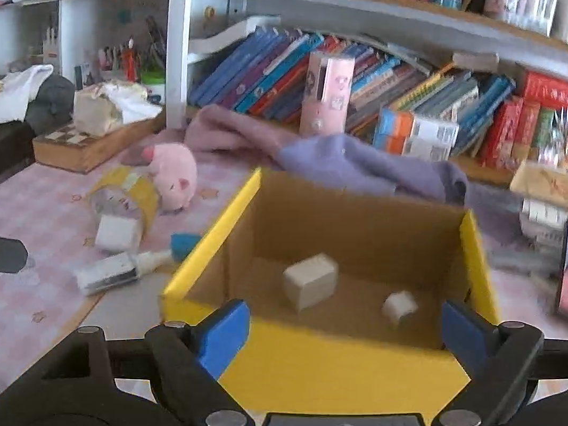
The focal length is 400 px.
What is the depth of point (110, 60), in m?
0.869
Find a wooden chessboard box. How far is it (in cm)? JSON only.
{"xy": [70, 149], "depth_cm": 56.2}
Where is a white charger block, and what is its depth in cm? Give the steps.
Location: (309, 279)
Opposite edges: (285, 293), (338, 269)
Span in pixels = √((338 − 285)² + (293 − 269)²) = 58 px
Physical span ≈ 6.1 cm
Distance from the camera = focal length × physical span / span in pixels = 400 × 6.1 / 58 = 42.1 cm
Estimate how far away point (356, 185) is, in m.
0.647
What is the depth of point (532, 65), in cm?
80.8
